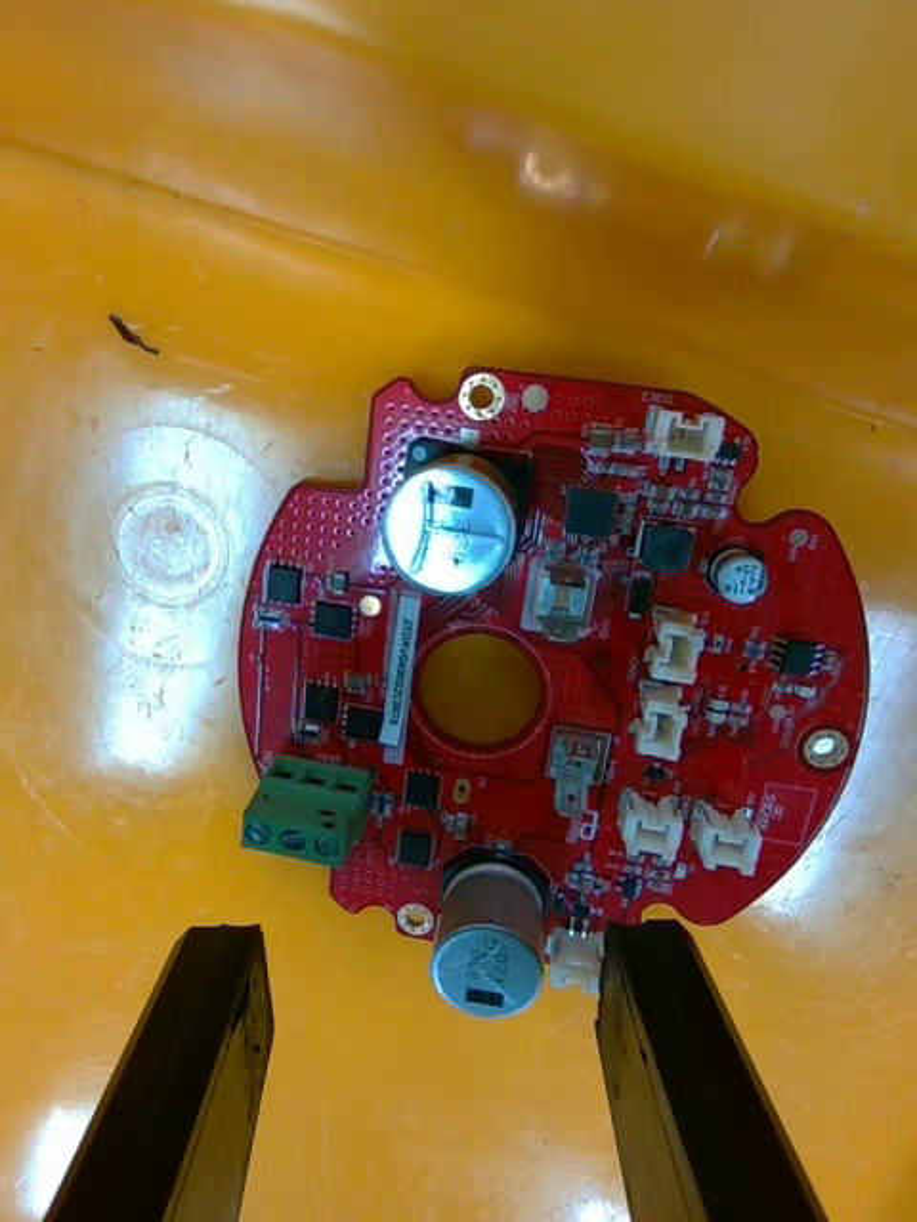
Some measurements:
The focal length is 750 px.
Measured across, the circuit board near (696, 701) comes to four inches.
